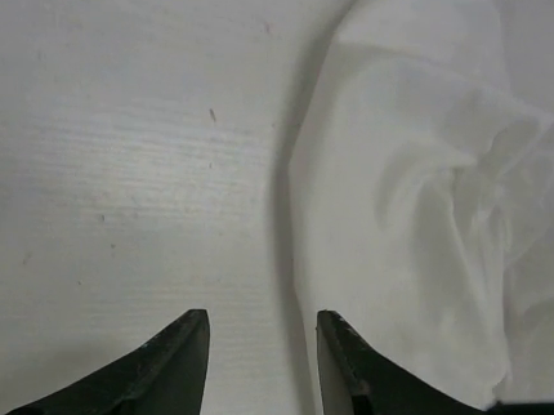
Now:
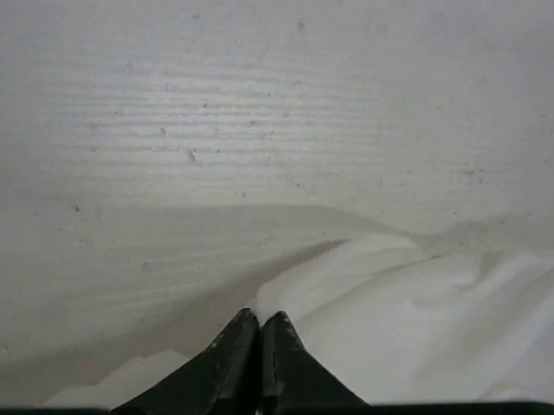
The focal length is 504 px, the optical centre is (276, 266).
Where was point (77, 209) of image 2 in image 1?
[268, 31]
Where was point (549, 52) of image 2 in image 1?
[546, 28]
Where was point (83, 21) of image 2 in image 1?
out of view
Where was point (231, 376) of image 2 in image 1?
on the gripper
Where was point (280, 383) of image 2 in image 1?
on the gripper
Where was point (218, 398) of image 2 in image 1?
on the gripper
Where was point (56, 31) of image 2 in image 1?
out of view
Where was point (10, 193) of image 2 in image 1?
[230, 5]
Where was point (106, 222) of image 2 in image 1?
[284, 46]
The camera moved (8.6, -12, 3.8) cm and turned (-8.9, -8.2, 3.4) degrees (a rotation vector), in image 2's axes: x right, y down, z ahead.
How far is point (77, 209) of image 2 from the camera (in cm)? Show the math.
In image 1: (268, 31)
Lens distortion: small
Corrected for the turn = (268, 31) rotated by (8.9, 8.2, -3.4) degrees = (325, -76)
Disparity in y = -76 - 209 = -285 px
Pixels from centre = -76 - 266 = -342 px
Depth = (focal length * move down - pixels from centre * move ahead) / disparity = (504 * (-12) - (-342) * 3.8) / (-285) = (-6048 - (-1299.6)) / (-285) = -4748.4 / (-285) = 16.7 cm
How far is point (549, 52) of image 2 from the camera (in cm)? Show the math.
In image 1: (546, 28)
Lens distortion: small
Corrected for the turn = (546, 28) rotated by (8.9, 8.2, -3.4) degrees = (661, -129)
Disparity in y = -129 - 52 = -181 px
Pixels from centre = -129 - 266 = -395 px
Depth = (focal length * move down - pixels from centre * move ahead) / disparity = (504 * (-12) - (-395) * 3.8) / (-181) = (-6048 - (-1501)) / (-181) = -4547 / (-181) = 25.1 cm
